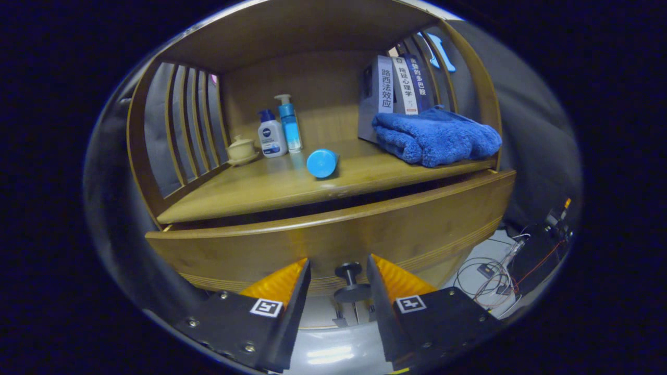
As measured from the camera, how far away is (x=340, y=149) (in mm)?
338

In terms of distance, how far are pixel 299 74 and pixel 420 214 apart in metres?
0.509

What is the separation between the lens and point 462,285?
59.0 cm

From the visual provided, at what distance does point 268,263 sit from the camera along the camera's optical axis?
0.446 ft

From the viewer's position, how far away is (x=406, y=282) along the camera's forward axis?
0.304ft

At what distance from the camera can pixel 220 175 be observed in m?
0.312

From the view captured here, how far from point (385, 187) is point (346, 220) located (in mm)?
61

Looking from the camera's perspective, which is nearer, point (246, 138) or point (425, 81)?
point (425, 81)

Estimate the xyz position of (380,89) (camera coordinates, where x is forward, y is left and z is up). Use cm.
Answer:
(28.1, -8.8, 24.8)

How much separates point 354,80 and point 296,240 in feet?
1.682

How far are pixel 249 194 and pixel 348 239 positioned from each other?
0.125 m

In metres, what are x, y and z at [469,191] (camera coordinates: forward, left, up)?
(0.141, -0.139, 0.004)

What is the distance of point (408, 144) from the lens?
6.98 inches

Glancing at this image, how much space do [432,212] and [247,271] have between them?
7.54 inches

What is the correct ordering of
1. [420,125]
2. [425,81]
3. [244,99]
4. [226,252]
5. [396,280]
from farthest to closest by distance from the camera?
1. [244,99]
2. [425,81]
3. [420,125]
4. [226,252]
5. [396,280]

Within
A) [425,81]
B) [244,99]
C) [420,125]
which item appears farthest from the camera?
[244,99]

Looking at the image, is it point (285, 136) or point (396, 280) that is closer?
point (396, 280)

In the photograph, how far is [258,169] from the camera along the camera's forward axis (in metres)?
0.297

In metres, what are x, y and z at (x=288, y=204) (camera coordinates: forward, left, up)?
(0.158, 0.047, -0.011)

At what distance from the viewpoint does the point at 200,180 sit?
273 millimetres

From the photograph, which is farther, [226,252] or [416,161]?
[416,161]

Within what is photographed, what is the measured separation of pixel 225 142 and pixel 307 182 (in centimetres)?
38.1

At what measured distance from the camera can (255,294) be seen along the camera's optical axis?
0.254ft
